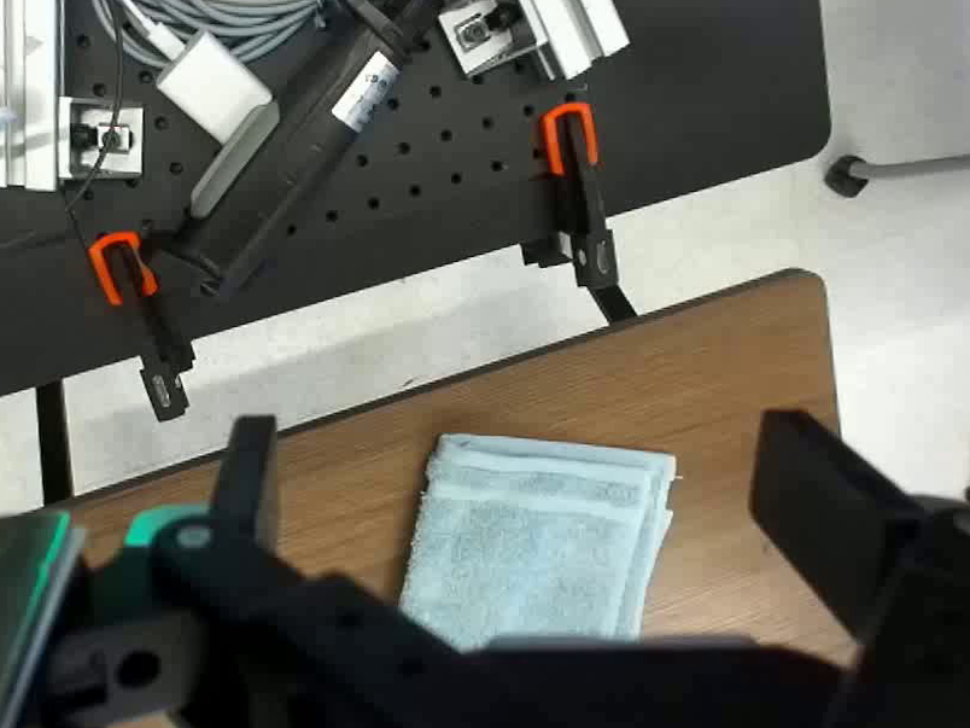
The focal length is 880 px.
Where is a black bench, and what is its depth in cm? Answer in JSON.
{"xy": [422, 211], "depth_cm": 53.3}
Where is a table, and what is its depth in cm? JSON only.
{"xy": [723, 356], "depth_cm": 59.8}
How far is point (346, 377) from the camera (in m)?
1.329
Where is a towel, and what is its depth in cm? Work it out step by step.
Location: (531, 545)
Edges: (412, 535), (656, 560)
Size in pixels = √((656 - 412)² + (560 - 535)²) = 245 px
True size ≈ 17.8 cm
Depth = focal length × true size / size in pixels = 880 × 17.8 / 245 = 63.9 cm
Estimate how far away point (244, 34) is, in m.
0.468
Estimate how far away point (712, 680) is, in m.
0.091
